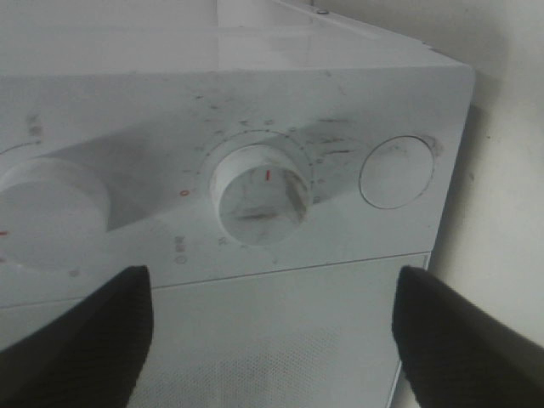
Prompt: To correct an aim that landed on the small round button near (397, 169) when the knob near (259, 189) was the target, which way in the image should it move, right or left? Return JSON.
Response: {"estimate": "left"}

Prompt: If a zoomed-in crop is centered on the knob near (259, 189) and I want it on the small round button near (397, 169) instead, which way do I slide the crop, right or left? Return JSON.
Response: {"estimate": "right"}

